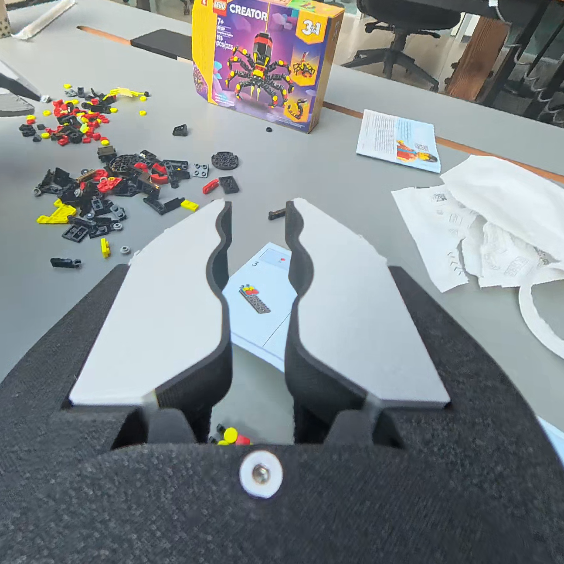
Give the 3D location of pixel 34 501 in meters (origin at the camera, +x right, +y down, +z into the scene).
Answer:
(-0.033, 0.028, 0.049)

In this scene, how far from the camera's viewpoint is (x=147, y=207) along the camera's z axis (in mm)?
333

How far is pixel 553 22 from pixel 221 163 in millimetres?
3481

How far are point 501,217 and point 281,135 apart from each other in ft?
0.882

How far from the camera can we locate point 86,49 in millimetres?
527

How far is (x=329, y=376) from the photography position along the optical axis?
7.1cm

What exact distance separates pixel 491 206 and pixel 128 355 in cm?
34.4

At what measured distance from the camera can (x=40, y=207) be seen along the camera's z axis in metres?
0.313

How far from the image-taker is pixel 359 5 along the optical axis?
1.931 m

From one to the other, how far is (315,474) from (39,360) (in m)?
0.055

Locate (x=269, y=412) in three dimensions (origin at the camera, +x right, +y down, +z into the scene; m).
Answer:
(-0.010, 0.081, 0.242)

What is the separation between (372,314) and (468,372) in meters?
0.021

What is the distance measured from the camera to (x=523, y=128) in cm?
53.8

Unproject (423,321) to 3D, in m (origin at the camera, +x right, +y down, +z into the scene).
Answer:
(0.031, 0.008, 0.083)

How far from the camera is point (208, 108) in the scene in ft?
1.507

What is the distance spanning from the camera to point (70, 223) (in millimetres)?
307

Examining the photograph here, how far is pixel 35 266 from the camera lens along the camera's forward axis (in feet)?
0.909
